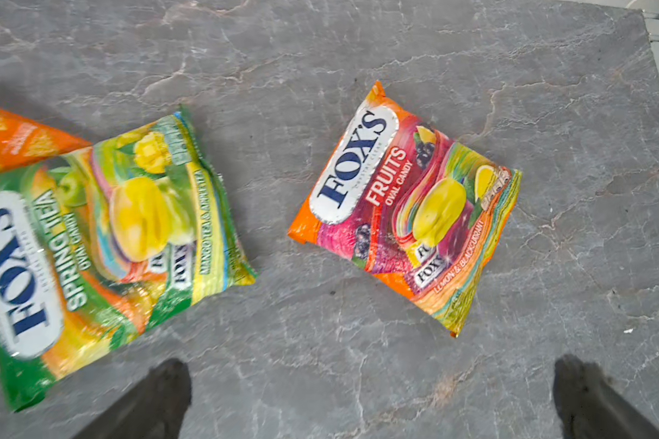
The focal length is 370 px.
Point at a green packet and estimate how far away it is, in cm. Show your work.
Position in the image: (98, 236)
Endpoints: (63, 154), (132, 340)
Span in the image = √((132 - 63)² + (340 - 154)²) = 198 px
Physical span ≈ 12.4 cm
Distance from the camera = focal length · physical span / span in the image = 370 · 12.4 / 198 = 23.2 cm
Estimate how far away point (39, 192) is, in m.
0.236
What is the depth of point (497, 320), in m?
0.286
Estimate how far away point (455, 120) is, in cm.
33.3
